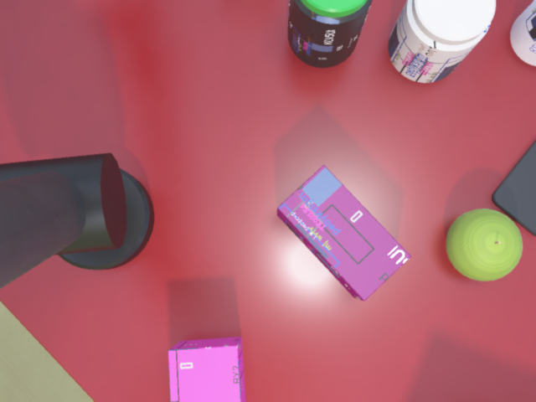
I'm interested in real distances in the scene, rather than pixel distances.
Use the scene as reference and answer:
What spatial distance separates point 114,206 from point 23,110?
23.4cm

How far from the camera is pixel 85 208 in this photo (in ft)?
1.608

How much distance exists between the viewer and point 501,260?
0.589 m

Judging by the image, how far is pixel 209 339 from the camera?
64.1 cm

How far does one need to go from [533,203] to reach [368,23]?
0.903 ft

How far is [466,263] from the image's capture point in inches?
23.65

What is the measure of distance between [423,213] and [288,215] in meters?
0.171

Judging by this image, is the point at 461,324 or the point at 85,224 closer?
the point at 85,224

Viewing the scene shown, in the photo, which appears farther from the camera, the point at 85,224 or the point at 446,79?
the point at 446,79

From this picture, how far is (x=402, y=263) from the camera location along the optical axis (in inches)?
22.77

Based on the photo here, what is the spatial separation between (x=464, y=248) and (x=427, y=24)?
0.222 metres

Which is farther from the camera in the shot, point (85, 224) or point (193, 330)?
point (193, 330)

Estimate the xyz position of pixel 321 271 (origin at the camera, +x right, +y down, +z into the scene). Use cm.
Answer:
(5.9, 7.8, 65.6)

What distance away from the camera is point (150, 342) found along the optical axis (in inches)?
25.52

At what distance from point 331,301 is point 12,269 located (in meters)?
0.377

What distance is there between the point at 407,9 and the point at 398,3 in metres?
0.117

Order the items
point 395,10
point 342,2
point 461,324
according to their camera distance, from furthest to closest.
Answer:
point 395,10 > point 461,324 > point 342,2

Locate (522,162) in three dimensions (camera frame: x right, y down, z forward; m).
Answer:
(0.282, -0.042, 0.659)

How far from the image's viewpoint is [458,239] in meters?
0.604

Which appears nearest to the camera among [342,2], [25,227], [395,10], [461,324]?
[25,227]

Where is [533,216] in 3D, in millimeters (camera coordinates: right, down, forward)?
(292, 17, 652)

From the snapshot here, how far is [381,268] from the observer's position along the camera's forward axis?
1.896 ft

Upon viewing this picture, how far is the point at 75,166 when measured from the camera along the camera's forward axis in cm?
50.3
